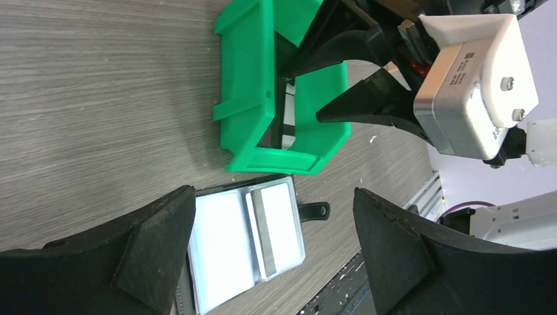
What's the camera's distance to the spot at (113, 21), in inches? 8.6 in
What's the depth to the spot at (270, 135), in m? 0.299 m
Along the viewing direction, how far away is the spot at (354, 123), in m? 0.464 m
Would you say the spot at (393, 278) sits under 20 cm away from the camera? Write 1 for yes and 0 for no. 1
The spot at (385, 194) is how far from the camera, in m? 0.516 m
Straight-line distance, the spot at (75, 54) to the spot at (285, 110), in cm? 19.4 cm
